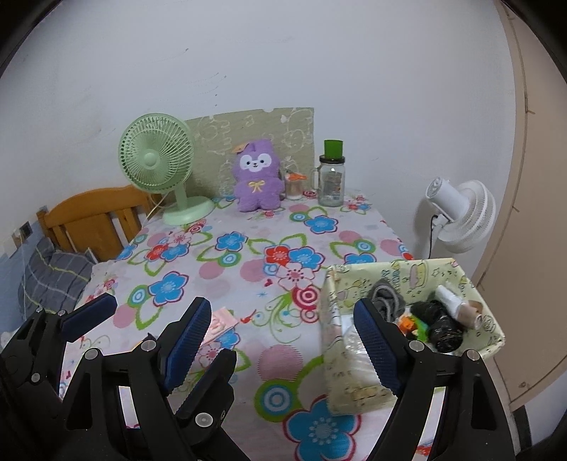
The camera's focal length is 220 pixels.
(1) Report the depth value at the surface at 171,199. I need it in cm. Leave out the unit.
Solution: 72
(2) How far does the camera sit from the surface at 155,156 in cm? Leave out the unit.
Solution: 43
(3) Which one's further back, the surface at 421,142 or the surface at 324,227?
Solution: surface at 421,142
